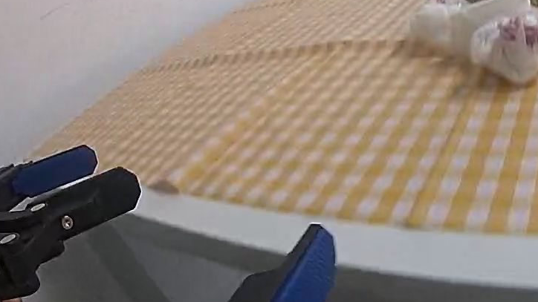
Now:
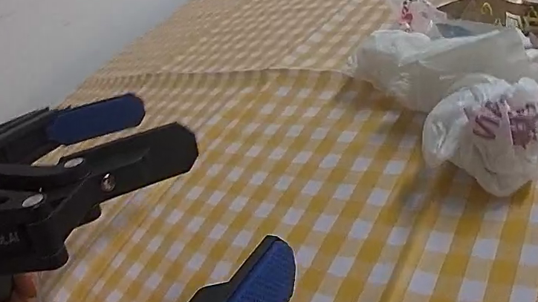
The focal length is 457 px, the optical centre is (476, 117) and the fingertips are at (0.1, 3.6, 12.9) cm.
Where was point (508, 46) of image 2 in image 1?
[519, 0]
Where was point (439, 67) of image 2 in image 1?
[475, 17]
